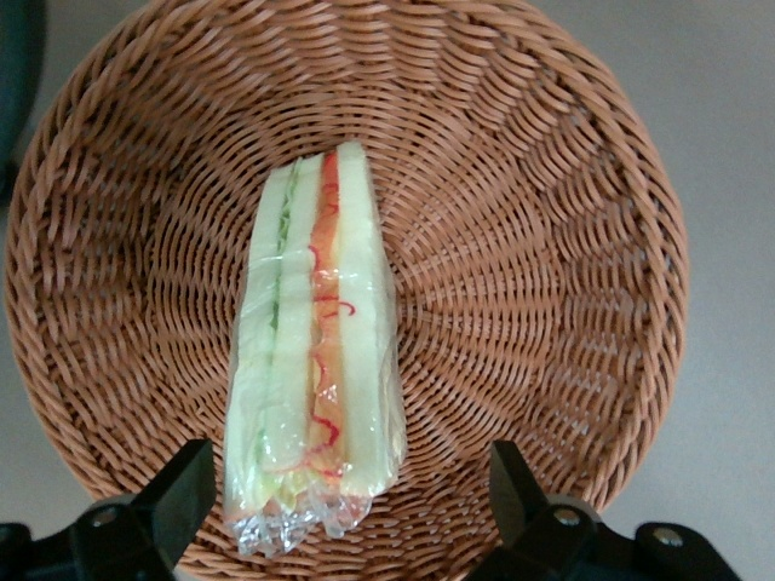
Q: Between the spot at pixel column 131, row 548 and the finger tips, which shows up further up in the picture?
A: The finger tips.
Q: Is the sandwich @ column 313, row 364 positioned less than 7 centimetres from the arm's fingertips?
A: Yes.
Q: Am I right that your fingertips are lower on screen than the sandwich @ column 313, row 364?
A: Yes.
